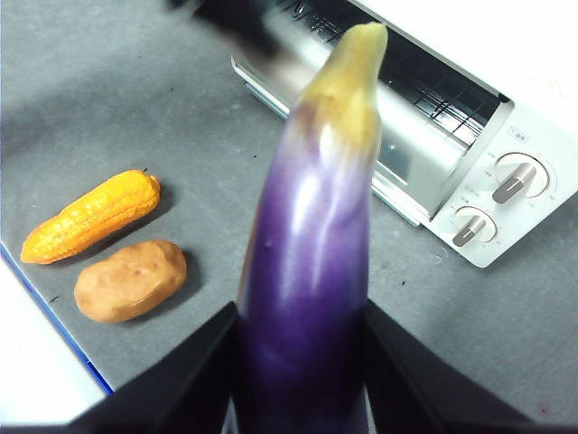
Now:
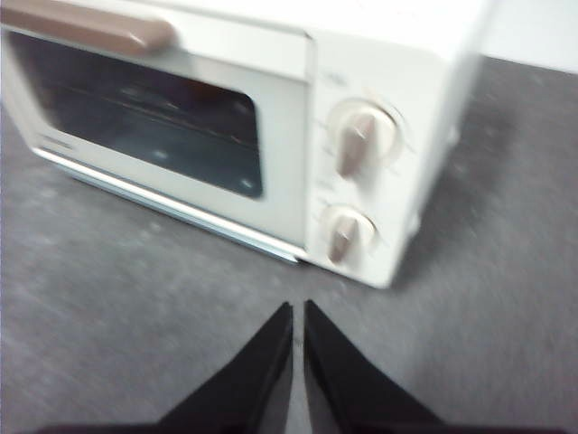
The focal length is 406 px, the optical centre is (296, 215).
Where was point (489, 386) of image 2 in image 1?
[530, 357]
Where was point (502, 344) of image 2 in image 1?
[551, 334]
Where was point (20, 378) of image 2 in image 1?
[218, 245]
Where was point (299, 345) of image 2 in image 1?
[403, 285]
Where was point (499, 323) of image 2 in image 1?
[555, 319]
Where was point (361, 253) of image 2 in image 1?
[476, 242]
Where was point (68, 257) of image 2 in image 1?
[251, 166]
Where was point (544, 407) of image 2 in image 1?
[562, 384]
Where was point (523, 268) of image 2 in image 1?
out of view
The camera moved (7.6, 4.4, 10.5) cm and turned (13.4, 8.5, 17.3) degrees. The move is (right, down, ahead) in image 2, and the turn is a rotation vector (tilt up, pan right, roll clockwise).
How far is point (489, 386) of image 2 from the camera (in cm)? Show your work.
Same point in image 1: (530, 357)
Lens distortion: small
With the camera's turn undone = (530, 357) rotated by (-13.4, -8.5, -17.3) degrees = (518, 384)
Shift in x = 518 - 489 = 29 px
Pixels from centre = 518 - 296 = 222 px
Depth = (focal length * move right - pixels from centre * move ahead) / shift = (406 * 7.6 - 222 * 10.5) / 29 = (3085.6 - 2331) / 29 = 754.6 / 29 = 26.0 cm
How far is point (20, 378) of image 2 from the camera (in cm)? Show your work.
Same point in image 1: (218, 245)
Lens distortion: small
With the camera's turn undone = (218, 245) rotated by (-13.4, -8.5, -17.3) degrees = (177, 380)
Shift in x = 177 - 20 = 157 px
Pixels from centre = 177 - 296 = -119 px
Depth = (focal length * move right - pixels from centre * move ahead) / shift = (406 * 7.6 - (-119) * 10.5) / 157 = (3085.6 - (-1249.5)) / 157 = 4335.1 / 157 = 27.6 cm
